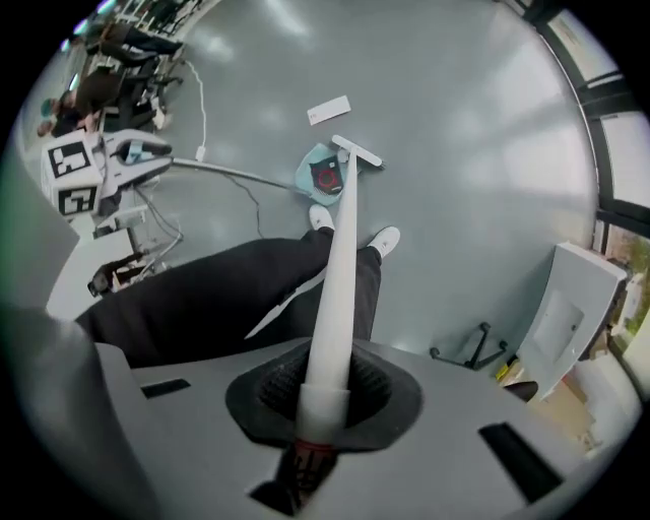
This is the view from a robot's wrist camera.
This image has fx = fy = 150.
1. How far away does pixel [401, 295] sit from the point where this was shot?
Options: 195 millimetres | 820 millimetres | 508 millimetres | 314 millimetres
820 millimetres
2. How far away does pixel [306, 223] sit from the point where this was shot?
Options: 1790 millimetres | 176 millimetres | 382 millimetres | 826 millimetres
826 millimetres
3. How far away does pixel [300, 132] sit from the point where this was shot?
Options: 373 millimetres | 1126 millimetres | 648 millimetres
648 millimetres
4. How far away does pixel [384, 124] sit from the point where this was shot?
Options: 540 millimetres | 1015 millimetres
540 millimetres
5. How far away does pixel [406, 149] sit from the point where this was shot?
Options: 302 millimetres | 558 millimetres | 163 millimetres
558 millimetres
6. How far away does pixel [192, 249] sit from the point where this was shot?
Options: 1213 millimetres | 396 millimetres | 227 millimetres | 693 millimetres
1213 millimetres
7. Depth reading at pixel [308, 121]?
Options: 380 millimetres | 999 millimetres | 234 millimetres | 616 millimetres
616 millimetres
